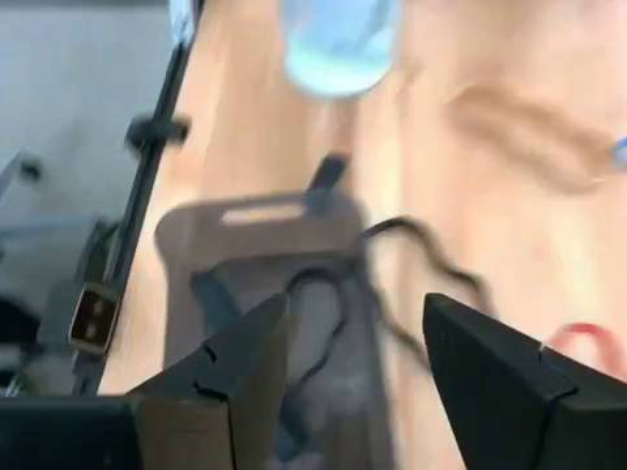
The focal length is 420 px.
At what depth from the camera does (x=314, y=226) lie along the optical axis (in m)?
0.349

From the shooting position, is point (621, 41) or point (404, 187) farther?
point (621, 41)

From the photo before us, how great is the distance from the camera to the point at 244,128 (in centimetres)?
40.8

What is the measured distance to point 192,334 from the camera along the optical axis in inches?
12.91

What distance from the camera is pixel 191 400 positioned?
5.7 centimetres

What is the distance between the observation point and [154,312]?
1.114ft

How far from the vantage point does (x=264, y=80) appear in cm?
43.2

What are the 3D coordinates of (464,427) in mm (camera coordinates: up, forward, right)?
(-39, 84, 30)

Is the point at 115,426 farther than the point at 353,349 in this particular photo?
No

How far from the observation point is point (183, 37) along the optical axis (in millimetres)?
462

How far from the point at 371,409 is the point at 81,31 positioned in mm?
1912

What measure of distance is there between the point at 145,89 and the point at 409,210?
143.9 cm

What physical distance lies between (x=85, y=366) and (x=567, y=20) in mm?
553

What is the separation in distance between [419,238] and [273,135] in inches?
6.60

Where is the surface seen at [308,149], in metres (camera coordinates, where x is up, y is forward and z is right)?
(0.079, 0.392, -0.004)

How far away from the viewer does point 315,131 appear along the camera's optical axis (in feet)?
1.313

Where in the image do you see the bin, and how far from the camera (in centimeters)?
[255,235], 35.0 centimeters

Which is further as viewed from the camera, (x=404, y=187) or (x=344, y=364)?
(x=404, y=187)
